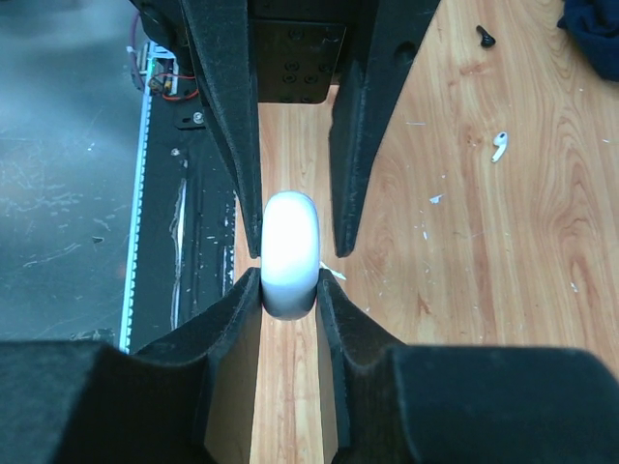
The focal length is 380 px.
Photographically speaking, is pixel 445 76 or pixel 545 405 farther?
pixel 445 76

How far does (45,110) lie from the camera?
0.503m

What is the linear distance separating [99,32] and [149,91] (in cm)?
13.4

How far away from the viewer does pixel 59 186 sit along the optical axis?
474 mm

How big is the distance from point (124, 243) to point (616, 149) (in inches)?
21.98

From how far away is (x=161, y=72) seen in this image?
494mm

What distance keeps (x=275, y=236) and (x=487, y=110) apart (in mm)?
395

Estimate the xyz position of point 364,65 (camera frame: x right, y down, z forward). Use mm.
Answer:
(19, -55, 126)

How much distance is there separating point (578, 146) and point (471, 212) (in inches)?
5.42

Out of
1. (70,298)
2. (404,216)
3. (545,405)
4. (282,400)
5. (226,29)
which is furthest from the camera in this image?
(70,298)

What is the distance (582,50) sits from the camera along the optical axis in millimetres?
427

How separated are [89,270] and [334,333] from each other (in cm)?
44.4

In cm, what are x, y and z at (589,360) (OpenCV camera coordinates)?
(2.5, 1.2, 3.3)

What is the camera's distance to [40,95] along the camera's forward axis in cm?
51.0

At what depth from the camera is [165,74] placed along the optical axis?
48.8 cm

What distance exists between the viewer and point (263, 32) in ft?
0.460

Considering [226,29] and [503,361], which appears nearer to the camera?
[503,361]

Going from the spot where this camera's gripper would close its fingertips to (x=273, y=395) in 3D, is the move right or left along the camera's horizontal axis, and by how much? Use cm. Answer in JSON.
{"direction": "left", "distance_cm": 2.8}

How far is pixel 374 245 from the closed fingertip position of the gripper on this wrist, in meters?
0.271

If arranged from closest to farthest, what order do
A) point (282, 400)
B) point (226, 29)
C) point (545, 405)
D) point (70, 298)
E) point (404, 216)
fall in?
point (545, 405)
point (226, 29)
point (282, 400)
point (404, 216)
point (70, 298)

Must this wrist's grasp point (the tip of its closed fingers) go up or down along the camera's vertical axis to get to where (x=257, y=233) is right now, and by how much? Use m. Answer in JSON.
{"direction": "up", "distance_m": 0.018}

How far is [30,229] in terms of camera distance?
0.464 metres

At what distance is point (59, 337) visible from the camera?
1.403 feet

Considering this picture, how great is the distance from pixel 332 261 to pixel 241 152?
28.9 centimetres

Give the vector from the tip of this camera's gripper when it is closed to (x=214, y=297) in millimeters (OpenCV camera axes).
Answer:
(-96, 55, 268)

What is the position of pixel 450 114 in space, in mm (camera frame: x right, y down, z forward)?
(165, -132, 430)
